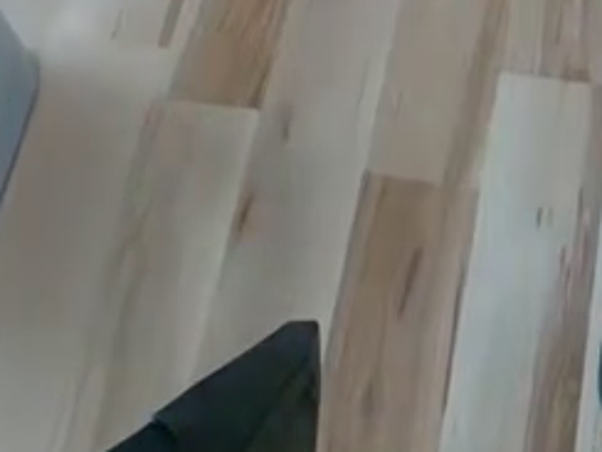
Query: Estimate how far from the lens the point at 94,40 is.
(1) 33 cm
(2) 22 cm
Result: (1)
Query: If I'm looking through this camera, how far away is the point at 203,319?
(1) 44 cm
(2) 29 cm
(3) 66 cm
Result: (2)
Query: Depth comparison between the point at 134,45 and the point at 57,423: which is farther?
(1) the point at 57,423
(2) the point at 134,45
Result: (2)
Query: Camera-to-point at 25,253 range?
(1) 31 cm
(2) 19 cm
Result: (1)
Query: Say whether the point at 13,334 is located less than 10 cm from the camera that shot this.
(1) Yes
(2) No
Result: (2)
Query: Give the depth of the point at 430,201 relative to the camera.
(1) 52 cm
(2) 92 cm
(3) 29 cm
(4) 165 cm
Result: (3)
